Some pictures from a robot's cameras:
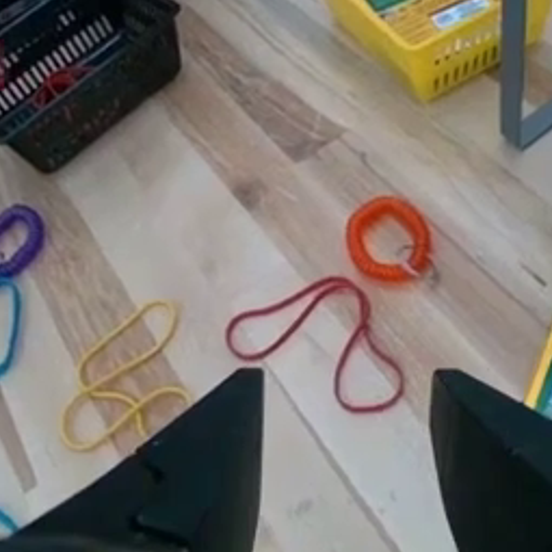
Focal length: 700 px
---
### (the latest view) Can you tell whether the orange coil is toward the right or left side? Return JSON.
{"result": "right"}

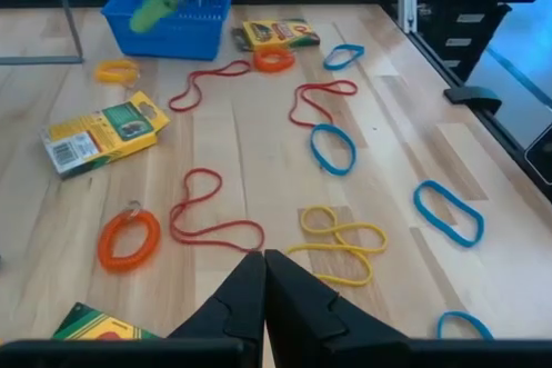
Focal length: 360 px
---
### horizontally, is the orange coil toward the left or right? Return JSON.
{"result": "left"}

